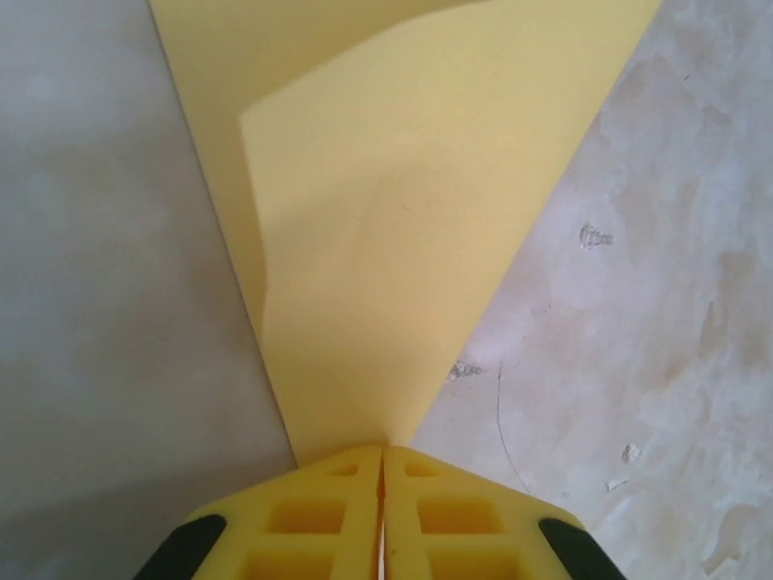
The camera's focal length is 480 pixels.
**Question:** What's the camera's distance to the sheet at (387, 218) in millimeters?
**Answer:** 88 mm

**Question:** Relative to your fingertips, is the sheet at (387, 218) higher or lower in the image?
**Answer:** Higher

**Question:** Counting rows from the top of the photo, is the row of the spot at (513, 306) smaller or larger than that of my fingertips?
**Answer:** Smaller

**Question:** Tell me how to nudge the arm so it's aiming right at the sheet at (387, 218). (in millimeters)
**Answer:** Right: 1 mm, up: 46 mm

